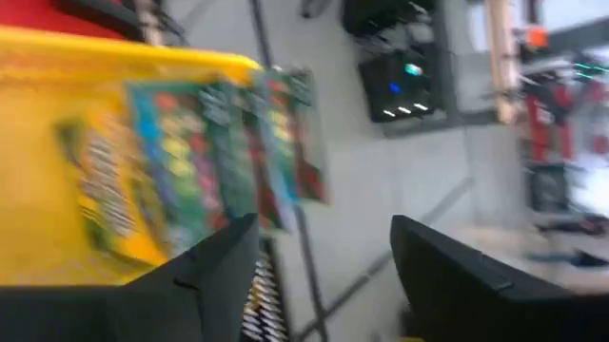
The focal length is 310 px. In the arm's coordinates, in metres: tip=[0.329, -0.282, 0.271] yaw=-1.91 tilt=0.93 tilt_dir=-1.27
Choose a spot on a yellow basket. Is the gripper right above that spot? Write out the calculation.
Yellow basket: at (60, 67)
Where the gripper would land: (251, 222)
Gap right in the image ≈ -0.067 m
Gap up in the image ≈ 0.072 m
Image right, in the arm's axes = (cos(yaw), sin(yaw)) = (cos(-1.91), sin(-1.91)) = (-0.333, -0.943)
Image up, in the arm's axes = (-sin(yaw), cos(yaw)) = (0.943, -0.333)
Move = gap right × image right + gap up × image up = -0.067 × (-0.333, -0.943) + 0.072 × (0.943, -0.333) = (0.090, 0.039) m
Target = tip + move = (0.329, -0.282) + (0.090, 0.039) = (0.419, -0.243) m
Length of the move = √(0.090² + 0.039²) = 0.098 m
Lined up (within 0.02 m)? 0.098 ≥ 0.02, so no
